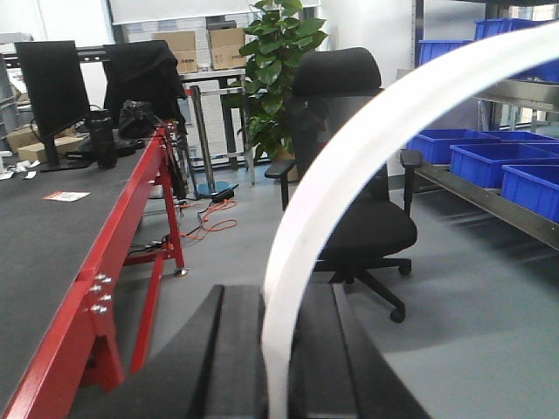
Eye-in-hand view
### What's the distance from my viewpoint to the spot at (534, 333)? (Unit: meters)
~1.816 m

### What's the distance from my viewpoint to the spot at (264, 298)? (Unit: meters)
~0.094 m

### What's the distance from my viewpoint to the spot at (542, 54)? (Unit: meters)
~0.079 m

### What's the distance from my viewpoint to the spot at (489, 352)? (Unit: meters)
~1.734 m

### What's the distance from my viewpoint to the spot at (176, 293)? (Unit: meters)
~2.292 m

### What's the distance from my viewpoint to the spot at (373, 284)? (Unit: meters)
~2.039 m

